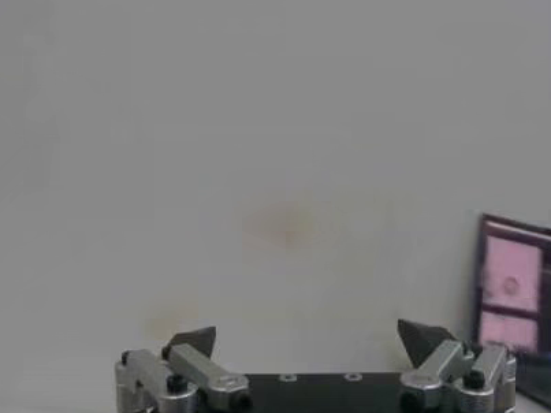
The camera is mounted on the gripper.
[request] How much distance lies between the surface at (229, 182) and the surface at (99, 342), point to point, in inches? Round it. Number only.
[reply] 12
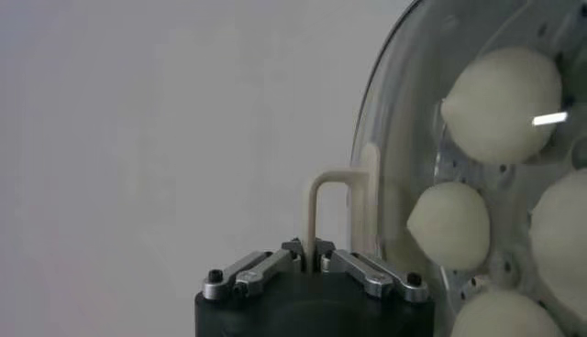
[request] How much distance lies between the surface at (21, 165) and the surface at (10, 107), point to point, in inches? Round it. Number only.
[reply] 4
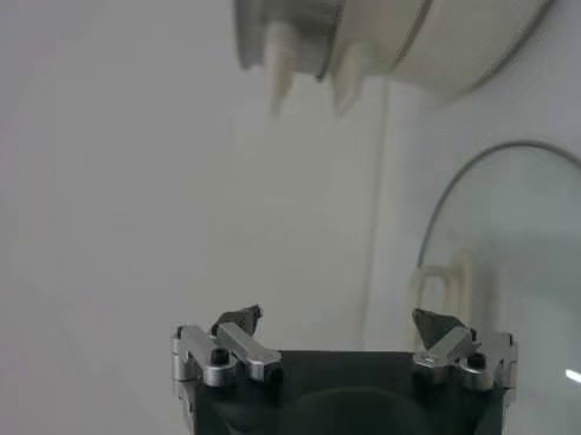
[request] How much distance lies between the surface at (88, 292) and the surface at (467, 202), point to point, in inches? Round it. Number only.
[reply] 23
